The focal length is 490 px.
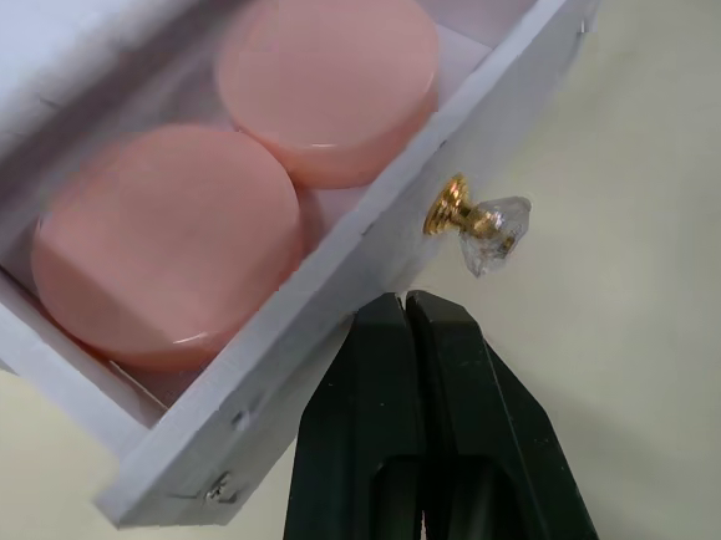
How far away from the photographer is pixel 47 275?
0.086 metres

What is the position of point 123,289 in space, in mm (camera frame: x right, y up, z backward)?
(-41, -3, -85)

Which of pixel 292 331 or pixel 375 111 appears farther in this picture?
pixel 375 111

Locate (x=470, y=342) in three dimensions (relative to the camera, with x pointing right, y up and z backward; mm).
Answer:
(16, -10, -70)

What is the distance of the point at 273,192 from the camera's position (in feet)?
0.304

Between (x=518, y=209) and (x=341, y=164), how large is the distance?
0.116 ft

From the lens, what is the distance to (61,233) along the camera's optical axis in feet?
0.292

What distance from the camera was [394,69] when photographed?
0.099 metres

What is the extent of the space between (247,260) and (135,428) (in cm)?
3.4

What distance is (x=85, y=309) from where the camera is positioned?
0.083 meters

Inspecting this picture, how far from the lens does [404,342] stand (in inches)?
2.74

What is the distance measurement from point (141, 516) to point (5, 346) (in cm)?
3.1

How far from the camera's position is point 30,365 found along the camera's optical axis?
6.8 centimetres

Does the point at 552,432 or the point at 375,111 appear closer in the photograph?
the point at 552,432

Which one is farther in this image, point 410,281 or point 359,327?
point 410,281

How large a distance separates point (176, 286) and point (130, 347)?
0.041 feet

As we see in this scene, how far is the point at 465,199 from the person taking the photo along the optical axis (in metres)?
0.092

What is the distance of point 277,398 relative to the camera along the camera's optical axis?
77mm

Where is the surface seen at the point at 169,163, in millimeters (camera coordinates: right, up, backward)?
(-37, 21, -95)
